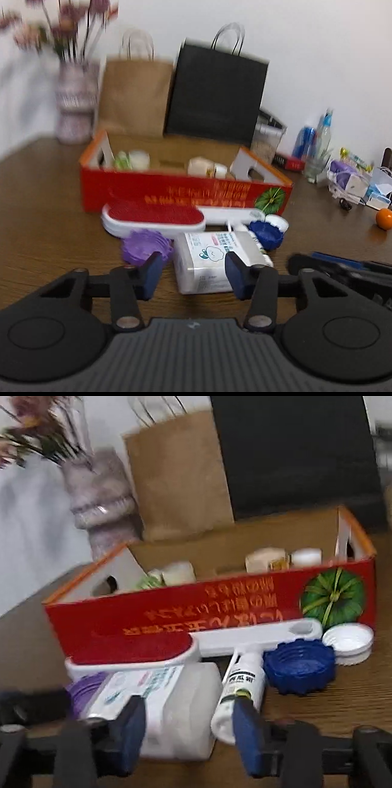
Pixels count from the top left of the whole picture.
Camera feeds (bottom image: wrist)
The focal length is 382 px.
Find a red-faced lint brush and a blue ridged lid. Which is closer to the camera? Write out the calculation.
Red-faced lint brush: pixel (138, 652), depth ≈ 33.2 cm
Blue ridged lid: pixel (299, 666), depth ≈ 26.3 cm
Depths: 26.3 < 33.2
Closer to the camera: blue ridged lid
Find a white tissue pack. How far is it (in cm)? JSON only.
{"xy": [168, 706], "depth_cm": 22.4}
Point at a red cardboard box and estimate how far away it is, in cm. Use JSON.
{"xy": [215, 604], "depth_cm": 33.3}
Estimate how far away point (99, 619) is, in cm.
37.1
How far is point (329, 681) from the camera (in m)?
0.261
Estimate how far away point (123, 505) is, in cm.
73.5
